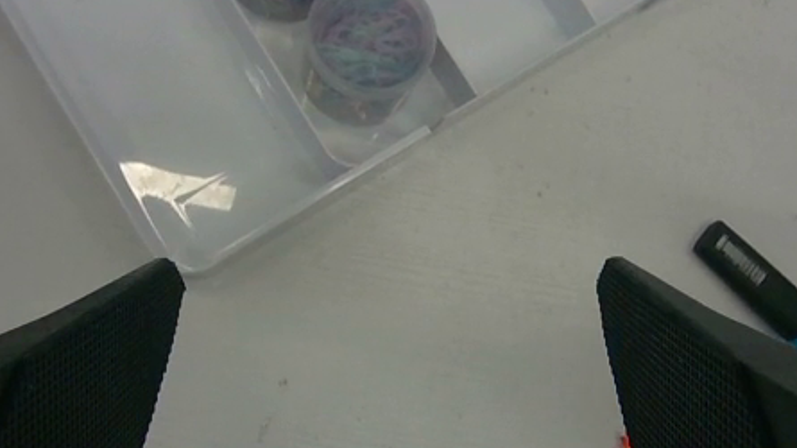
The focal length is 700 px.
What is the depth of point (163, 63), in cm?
34.8
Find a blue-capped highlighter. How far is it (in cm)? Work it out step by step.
Location: (753, 278)
Edge pixels: (760, 314), (790, 283)
Size in pixels = √((790 − 760)² + (314 − 283)²) = 43 px
Actual size ≈ 2.4 cm
Distance from the camera = focal length × actual size / size in pixels = 700 × 2.4 / 43 = 39.1 cm
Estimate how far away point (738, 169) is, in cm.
40.9
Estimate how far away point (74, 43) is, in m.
0.340
